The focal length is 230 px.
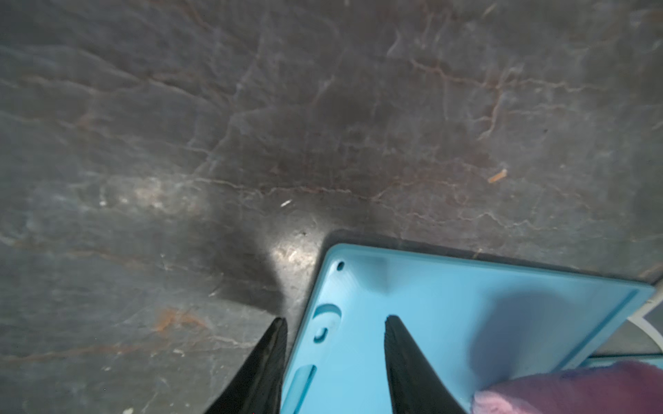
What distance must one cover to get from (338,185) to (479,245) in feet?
0.265

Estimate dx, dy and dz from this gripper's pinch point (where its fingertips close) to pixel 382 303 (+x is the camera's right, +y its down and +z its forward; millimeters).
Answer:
(23, -5, 17)

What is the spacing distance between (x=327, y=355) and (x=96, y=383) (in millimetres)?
95

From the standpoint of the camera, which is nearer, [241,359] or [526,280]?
[241,359]

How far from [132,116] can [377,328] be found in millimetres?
126

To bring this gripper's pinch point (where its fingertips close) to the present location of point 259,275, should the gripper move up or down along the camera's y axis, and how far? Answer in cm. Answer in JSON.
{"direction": "up", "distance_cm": 2.4}

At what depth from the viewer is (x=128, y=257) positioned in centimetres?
7.3

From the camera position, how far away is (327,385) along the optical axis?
131mm

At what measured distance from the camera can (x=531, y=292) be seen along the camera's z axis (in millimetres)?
143

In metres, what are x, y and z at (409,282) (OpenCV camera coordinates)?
(0.036, 0.036, 0.111)

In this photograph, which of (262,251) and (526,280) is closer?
(262,251)

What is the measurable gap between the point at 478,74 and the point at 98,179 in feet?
0.384

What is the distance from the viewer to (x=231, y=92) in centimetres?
6.1

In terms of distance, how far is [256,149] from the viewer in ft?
0.226

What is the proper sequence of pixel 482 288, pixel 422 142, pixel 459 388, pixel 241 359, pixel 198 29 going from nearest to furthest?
1. pixel 198 29
2. pixel 422 142
3. pixel 241 359
4. pixel 482 288
5. pixel 459 388

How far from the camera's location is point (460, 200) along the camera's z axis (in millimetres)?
98

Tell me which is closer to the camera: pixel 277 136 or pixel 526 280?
pixel 277 136

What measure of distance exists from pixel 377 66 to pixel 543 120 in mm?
74

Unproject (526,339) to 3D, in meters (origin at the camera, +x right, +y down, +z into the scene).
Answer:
(0.143, 0.095, 0.171)

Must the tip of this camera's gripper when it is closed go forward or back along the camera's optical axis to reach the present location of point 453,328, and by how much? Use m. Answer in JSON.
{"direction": "forward", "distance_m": 0.044}

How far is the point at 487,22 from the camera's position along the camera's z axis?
0.070 meters

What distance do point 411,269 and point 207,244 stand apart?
85 mm

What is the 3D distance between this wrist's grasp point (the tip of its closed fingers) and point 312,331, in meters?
0.015

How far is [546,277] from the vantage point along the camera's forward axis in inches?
5.52

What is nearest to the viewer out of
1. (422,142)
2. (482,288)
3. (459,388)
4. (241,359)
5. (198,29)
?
(198,29)

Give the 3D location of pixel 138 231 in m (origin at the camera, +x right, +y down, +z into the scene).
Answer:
(-0.059, 0.008, 0.071)

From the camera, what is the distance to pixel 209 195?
0.234ft
